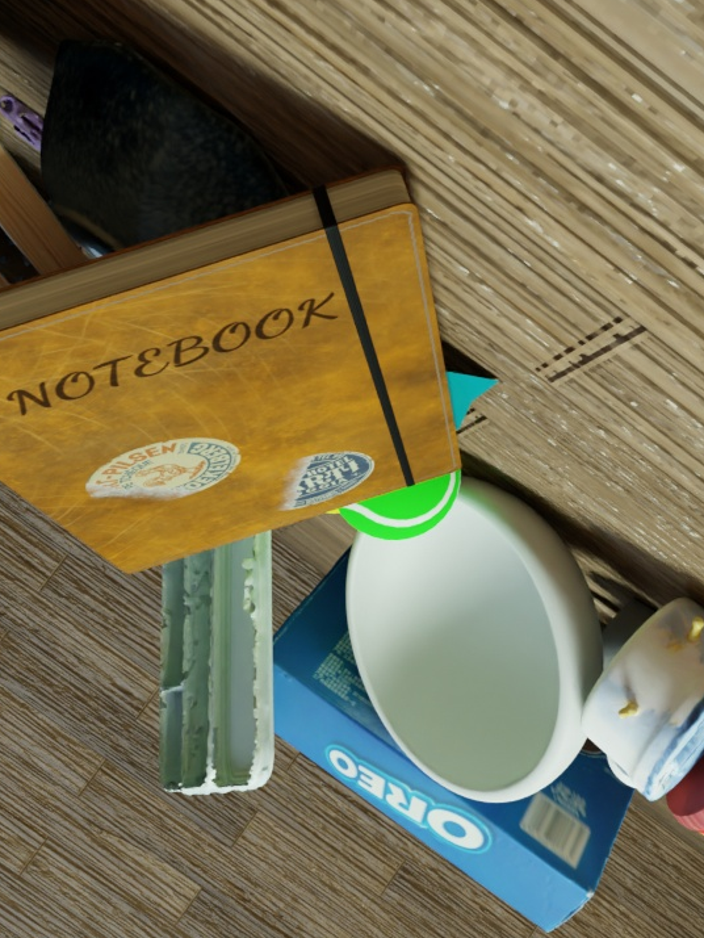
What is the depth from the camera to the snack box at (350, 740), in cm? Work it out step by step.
Edge pixels: (283, 623), (602, 874)
True size parallel to the image plane ≈ 26.1 cm
Size in pixels = √((602 − 283)² + (874 − 623)²) = 406 px
Focal length ≈ 1210 px
Distance from the camera = focal length × true size ÷ size in pixels = 1210 × 26.1 ÷ 406 = 77.8 cm
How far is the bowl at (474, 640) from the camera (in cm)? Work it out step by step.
Edge pixels: (472, 477), (474, 800)
True size parallel to the image plane ≈ 17.6 cm
Size in pixels = √((474 − 472)² + (800 − 477)²) = 323 px
Distance from the camera = focal length × true size ÷ size in pixels = 1210 × 17.6 ÷ 323 = 65.9 cm
